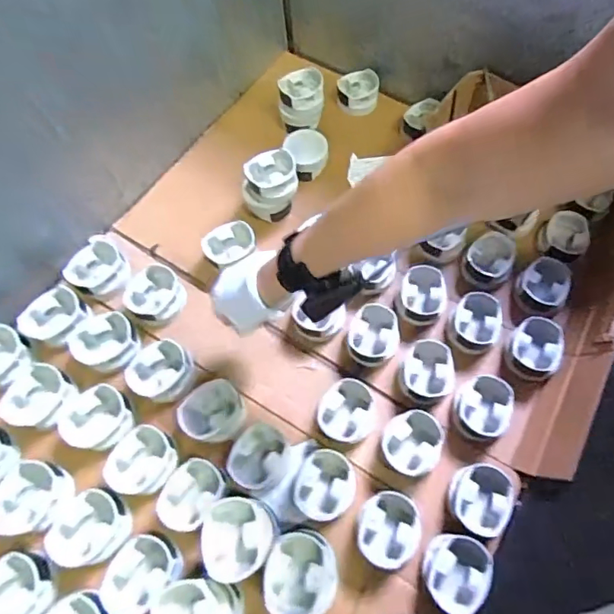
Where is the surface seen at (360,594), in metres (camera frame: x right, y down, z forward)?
(0.066, 0.330, 0.608)

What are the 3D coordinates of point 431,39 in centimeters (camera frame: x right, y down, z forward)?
(20.2, -43.5, 72.8)

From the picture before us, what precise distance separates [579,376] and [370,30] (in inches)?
25.00

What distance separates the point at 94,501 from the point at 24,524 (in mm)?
72

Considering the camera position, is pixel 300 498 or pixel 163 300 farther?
pixel 163 300

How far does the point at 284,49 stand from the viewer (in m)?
0.92

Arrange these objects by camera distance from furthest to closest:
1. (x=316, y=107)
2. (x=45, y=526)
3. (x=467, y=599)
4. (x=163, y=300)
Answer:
(x=316, y=107), (x=163, y=300), (x=45, y=526), (x=467, y=599)

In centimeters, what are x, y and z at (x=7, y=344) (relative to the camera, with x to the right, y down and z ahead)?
(-39.9, 4.4, 71.4)

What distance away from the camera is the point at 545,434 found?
2.048ft

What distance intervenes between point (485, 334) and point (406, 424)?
7.09 inches

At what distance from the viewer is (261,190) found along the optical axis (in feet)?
2.37

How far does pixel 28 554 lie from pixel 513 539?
0.56 m

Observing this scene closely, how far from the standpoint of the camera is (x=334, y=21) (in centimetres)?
80.9

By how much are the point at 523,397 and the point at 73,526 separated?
22.83 inches

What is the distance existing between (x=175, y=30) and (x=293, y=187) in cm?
30.0

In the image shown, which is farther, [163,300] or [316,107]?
[316,107]

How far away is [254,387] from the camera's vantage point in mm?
704

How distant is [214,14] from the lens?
29.81 inches

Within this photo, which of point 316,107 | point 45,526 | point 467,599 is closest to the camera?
point 467,599

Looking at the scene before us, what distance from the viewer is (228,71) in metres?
0.87

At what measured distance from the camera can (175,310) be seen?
72.3 cm

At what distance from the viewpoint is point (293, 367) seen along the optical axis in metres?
0.71
